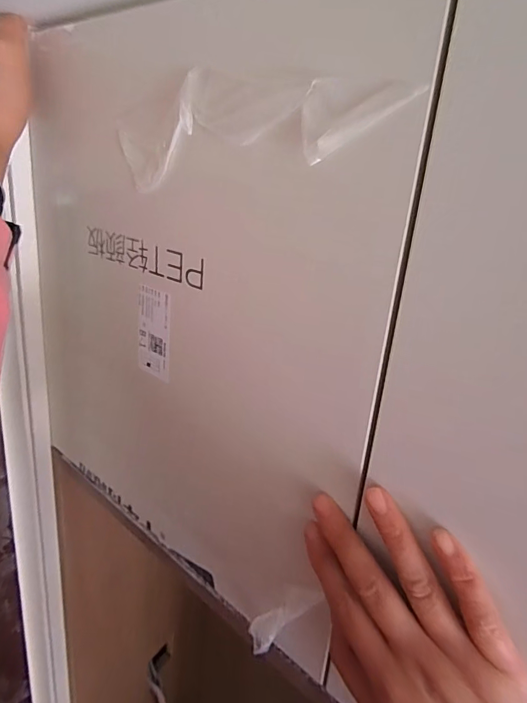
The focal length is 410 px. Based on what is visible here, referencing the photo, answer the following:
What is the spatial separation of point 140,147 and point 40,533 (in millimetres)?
542

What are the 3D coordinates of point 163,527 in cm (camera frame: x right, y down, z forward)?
(-9.9, 16.3, 43.3)

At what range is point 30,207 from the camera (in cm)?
40.3

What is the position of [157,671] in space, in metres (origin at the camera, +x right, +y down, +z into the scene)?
(-0.219, 0.624, 0.948)

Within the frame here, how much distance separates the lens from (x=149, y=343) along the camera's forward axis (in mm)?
354

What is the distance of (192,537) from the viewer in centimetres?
40.6

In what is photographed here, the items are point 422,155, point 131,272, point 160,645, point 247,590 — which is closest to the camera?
point 422,155

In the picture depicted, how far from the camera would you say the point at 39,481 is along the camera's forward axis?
550 millimetres

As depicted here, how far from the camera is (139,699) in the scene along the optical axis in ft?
3.11

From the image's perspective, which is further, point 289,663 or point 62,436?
point 62,436

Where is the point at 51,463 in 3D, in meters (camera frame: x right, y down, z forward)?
(-0.274, 0.135, 0.549)

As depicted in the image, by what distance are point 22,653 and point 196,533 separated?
0.45 meters

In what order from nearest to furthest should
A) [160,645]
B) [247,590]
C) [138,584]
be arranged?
[247,590] → [138,584] → [160,645]

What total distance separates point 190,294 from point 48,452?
360mm

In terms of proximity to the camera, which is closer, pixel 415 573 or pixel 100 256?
pixel 415 573

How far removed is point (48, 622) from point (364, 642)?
60.5cm

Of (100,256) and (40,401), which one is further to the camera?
(40,401)

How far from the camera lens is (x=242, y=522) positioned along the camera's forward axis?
347 millimetres

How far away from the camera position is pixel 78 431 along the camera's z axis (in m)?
0.48

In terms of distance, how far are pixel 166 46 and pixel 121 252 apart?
0.16 m

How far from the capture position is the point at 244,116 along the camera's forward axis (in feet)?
0.73

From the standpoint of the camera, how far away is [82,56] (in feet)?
0.96

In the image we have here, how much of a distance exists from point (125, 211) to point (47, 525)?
472 millimetres
